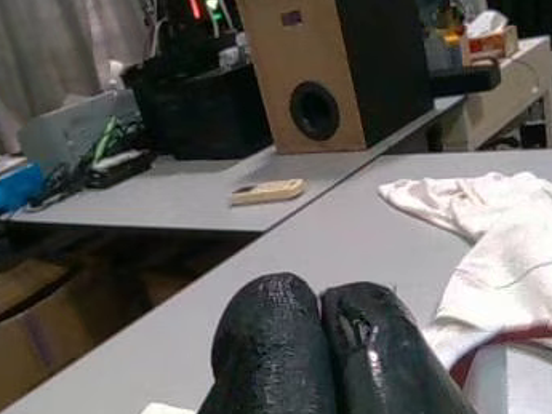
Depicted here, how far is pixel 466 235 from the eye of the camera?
0.715 meters

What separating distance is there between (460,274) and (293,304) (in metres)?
0.562

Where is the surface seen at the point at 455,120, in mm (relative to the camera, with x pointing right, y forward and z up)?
(366, 1354, 174)

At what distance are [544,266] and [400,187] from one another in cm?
33.4

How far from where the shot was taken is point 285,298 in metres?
0.084

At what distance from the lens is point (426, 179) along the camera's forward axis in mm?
877

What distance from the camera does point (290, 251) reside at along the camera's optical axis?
2.644 ft

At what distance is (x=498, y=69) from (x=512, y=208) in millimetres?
707

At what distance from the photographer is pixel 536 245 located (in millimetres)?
609

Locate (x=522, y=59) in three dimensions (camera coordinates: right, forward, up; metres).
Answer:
(0.562, 1.518, 0.333)

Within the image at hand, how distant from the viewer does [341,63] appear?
109.4 centimetres

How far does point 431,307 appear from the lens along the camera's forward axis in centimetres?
59.3

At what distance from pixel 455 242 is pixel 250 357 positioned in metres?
0.676

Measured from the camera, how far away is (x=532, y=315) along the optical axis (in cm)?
53.4

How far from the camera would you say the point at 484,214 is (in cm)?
71.8

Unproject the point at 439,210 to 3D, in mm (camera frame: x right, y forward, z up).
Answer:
(198, 798, -5)
